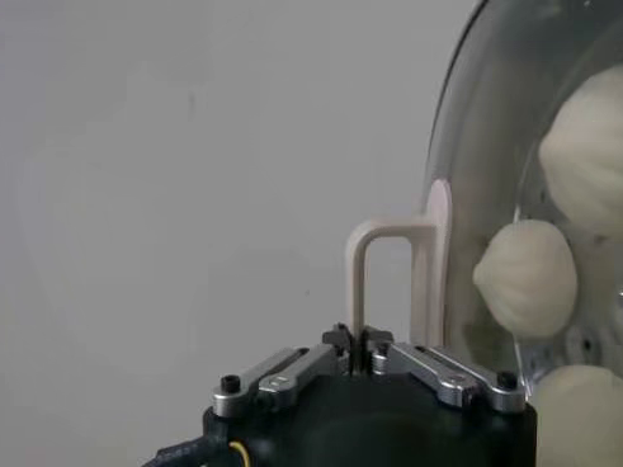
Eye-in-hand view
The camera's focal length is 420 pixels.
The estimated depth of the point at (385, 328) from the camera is 0.513 m.
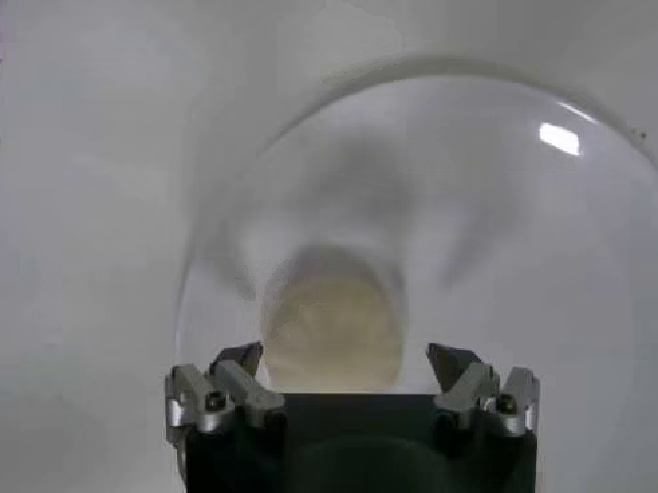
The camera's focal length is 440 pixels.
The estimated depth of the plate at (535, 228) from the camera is 0.272 m.
